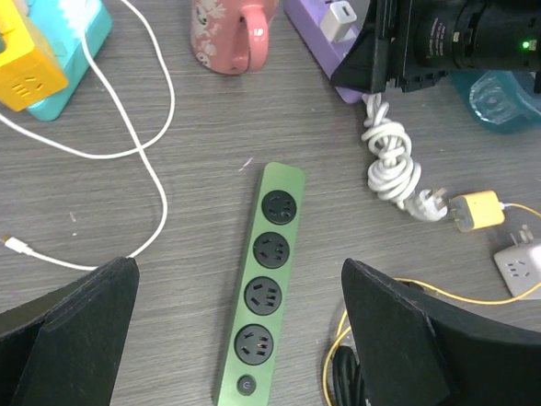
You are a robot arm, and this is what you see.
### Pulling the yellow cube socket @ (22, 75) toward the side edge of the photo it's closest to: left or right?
left

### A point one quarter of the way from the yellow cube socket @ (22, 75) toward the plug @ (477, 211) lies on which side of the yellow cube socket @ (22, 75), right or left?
right

